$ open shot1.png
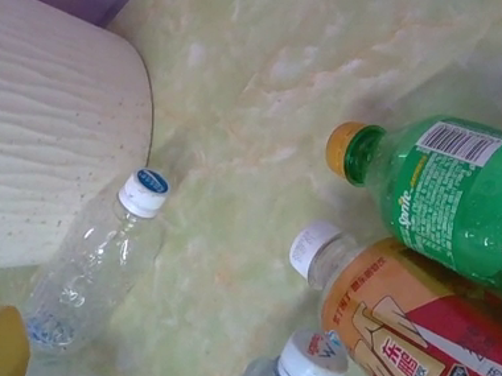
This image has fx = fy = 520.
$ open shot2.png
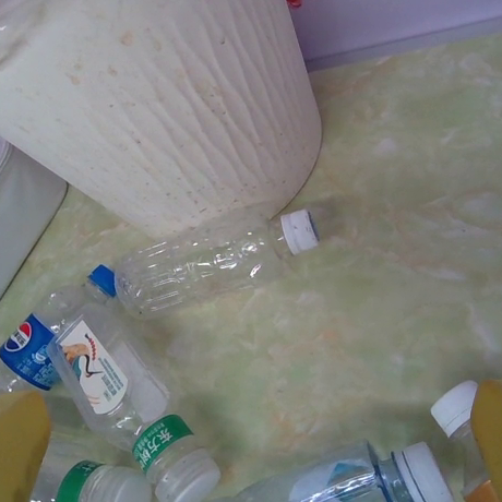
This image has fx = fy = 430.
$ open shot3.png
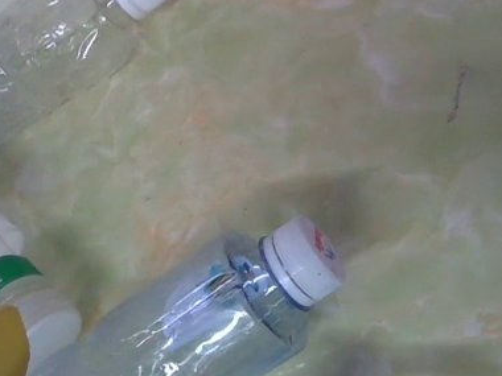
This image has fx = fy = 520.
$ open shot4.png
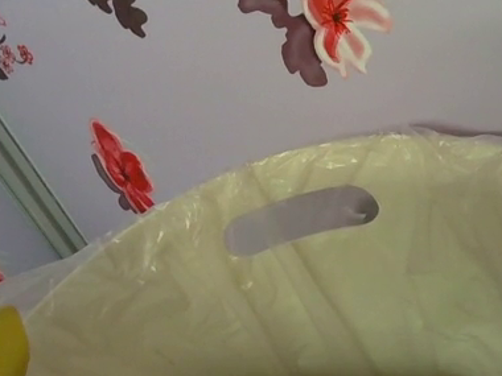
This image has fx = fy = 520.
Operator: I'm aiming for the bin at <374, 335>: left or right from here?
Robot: right
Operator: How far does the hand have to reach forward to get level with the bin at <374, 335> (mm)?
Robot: 161
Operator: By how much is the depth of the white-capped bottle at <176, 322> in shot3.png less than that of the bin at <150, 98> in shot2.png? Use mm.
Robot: 50
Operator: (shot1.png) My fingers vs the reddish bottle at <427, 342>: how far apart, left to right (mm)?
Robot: right by 55
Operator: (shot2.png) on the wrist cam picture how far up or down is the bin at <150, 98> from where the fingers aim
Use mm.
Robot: up by 44
